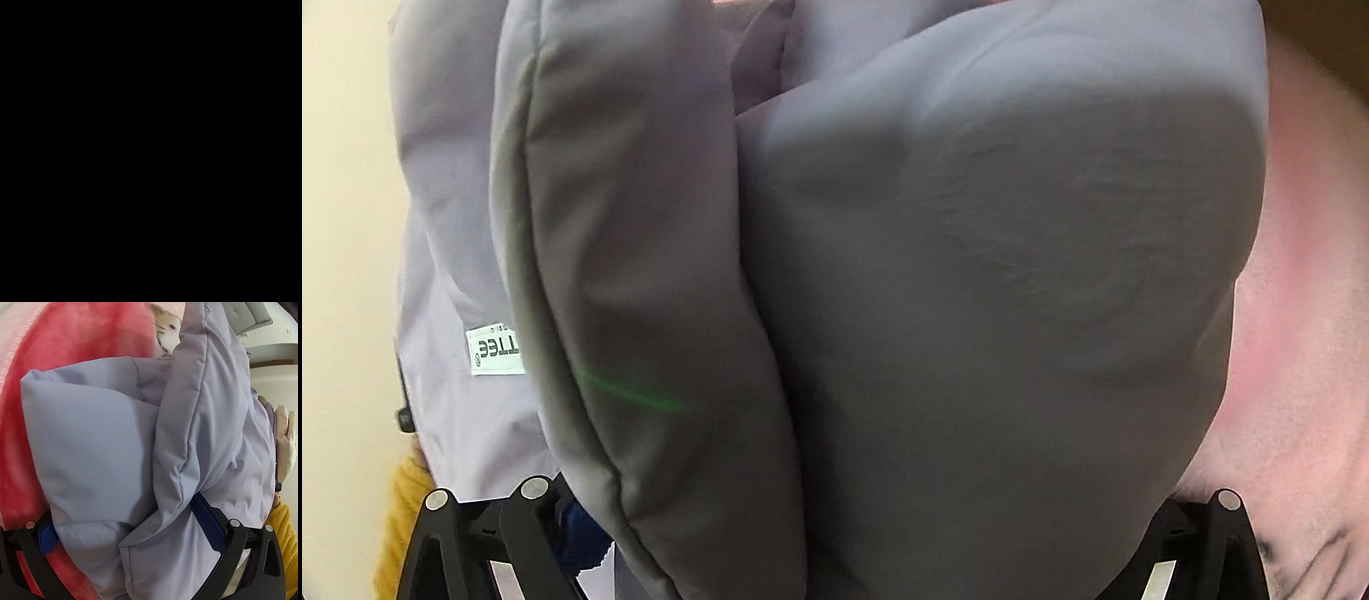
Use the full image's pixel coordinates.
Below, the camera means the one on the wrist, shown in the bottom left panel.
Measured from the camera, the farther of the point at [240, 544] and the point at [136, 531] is the point at [136, 531].
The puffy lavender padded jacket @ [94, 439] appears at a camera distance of 2.6 inches.
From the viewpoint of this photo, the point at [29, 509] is 2.5 inches away.
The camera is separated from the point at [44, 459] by 2.2 inches.
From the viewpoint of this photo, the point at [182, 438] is 2.9 inches away.
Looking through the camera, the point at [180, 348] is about 2.9 inches away.
